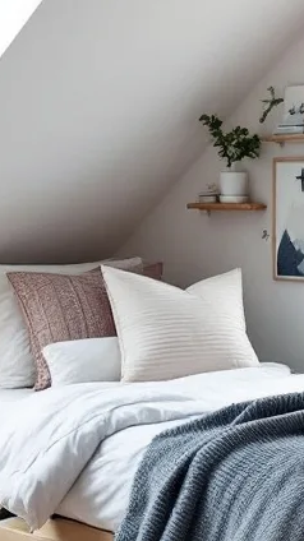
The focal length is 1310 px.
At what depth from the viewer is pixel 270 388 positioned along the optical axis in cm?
417

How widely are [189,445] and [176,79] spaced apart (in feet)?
5.89

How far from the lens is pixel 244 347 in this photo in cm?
461

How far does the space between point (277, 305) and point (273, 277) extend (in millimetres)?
111

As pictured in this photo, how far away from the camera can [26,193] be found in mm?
4773

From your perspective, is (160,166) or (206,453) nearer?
(206,453)

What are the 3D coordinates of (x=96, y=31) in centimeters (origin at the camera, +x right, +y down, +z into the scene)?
(-18, -78, 425)

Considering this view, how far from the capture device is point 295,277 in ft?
16.3

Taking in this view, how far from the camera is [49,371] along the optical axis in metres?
4.46

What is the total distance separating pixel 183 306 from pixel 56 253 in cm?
88

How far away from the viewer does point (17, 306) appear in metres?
4.72

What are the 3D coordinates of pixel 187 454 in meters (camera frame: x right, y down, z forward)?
(0.09, 0.46, 3.28)

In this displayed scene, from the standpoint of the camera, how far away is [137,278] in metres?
4.63

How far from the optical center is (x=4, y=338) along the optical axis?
4.66 m

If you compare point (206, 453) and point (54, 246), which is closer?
point (206, 453)

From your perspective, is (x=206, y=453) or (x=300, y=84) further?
(x=300, y=84)

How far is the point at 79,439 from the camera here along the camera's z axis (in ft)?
12.1

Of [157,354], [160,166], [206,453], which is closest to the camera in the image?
[206,453]

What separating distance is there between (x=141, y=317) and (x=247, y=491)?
1438mm

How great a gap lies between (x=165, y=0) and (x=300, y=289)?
1286mm

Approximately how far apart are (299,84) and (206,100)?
0.36 metres

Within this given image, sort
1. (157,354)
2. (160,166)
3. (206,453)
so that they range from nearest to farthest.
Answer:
(206,453), (157,354), (160,166)

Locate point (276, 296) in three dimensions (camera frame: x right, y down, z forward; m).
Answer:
(0.49, 0.10, 5.09)
